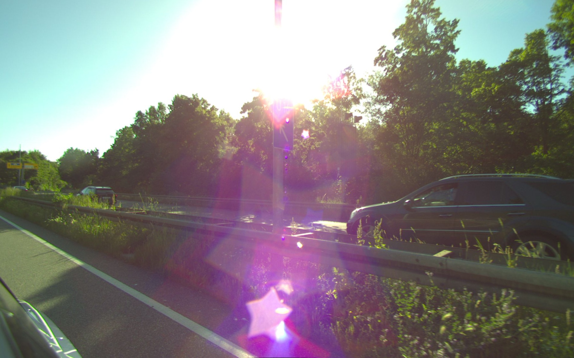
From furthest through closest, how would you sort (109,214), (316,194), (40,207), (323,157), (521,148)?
(323,157) → (521,148) → (316,194) → (40,207) → (109,214)

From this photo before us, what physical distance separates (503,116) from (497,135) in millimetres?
6244

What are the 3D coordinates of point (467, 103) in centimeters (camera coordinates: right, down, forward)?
(988, -386, 1596)

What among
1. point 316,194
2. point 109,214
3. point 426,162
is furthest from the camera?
point 316,194

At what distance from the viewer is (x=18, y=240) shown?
7.93 metres

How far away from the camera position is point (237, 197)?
25377 mm

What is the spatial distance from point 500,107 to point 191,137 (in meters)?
29.7

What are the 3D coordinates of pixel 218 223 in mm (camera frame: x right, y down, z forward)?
(-2653, 1866, 12421)

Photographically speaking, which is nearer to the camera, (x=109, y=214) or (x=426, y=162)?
(x=109, y=214)

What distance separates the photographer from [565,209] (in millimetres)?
4609

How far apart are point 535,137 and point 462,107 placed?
15237mm

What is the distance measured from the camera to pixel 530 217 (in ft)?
15.9

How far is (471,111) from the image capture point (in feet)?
50.7

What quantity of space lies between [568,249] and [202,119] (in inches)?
1337

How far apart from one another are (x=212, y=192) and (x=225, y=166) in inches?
239

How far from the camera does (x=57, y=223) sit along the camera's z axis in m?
9.63

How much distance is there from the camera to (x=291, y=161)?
76.3 feet

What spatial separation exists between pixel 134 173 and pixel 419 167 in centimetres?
5709

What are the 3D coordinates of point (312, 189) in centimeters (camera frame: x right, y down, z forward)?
(225, 82, 2245)

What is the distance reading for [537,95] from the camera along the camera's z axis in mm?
20837

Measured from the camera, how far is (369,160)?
17.7 meters

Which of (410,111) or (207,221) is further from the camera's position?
(410,111)

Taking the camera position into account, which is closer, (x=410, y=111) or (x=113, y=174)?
(x=410, y=111)
